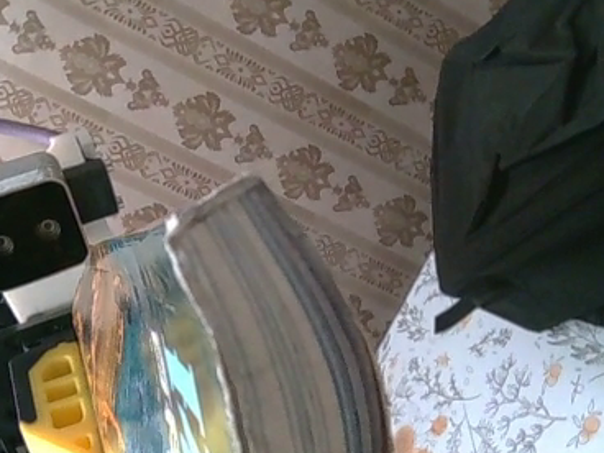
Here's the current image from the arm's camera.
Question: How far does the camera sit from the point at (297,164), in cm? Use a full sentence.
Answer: The camera sees the point at (297,164) at a depth of 77.3 centimeters.

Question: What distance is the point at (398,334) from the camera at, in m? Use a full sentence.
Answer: The point at (398,334) sits 0.729 meters from the camera.

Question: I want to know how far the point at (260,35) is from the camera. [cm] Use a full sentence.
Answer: In camera coordinates, the point at (260,35) has a depth of 73.6 centimeters.

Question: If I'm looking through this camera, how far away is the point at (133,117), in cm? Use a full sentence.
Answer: Along the camera's viewing axis, the point at (133,117) is 72.1 centimeters out.

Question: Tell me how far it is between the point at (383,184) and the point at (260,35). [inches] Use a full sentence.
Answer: Measured in 3D, the distance from the point at (383,184) to the point at (260,35) is 9.0 inches.

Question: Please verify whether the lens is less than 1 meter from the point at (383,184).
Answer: Yep.

